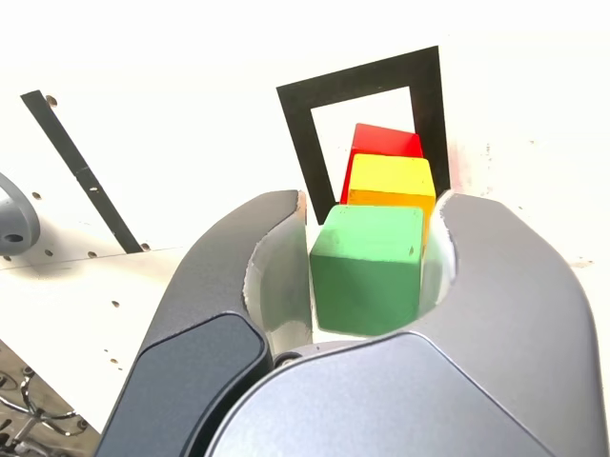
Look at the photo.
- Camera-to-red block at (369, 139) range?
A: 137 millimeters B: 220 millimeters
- B
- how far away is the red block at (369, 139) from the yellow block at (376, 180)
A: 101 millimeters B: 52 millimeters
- B
